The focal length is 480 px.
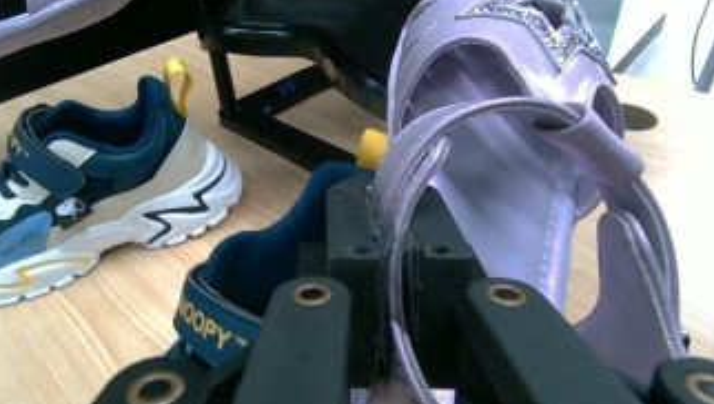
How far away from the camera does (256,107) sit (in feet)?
1.50

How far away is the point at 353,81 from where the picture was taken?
0.29 metres

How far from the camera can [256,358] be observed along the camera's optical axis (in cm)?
6.0

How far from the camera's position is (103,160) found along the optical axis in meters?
0.28

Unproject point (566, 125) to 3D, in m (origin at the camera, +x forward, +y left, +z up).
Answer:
(0.111, -0.048, 0.018)

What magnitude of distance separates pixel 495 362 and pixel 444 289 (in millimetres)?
19

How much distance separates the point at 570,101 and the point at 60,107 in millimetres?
317

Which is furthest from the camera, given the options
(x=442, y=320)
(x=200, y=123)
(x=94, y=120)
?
(x=200, y=123)

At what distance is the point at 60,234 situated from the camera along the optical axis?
294mm

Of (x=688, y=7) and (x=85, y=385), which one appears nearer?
(x=85, y=385)

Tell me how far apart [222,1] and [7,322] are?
0.960 feet

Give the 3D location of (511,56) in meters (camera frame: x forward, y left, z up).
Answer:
(0.115, -0.036, 0.035)

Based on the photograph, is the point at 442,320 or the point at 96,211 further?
the point at 96,211

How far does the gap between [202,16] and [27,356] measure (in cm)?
27.2

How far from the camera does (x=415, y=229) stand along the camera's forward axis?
90 mm

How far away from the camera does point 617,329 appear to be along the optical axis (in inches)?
4.83

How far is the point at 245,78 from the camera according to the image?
53.9cm

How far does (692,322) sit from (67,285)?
0.38 m

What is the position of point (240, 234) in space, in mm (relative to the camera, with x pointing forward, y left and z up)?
(208, 51, -14)

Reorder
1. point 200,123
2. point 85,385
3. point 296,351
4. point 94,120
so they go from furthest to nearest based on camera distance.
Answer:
point 200,123
point 94,120
point 85,385
point 296,351

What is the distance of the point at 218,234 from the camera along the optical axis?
341 mm

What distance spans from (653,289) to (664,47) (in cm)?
231.8

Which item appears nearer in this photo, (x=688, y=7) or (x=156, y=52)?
(x=156, y=52)
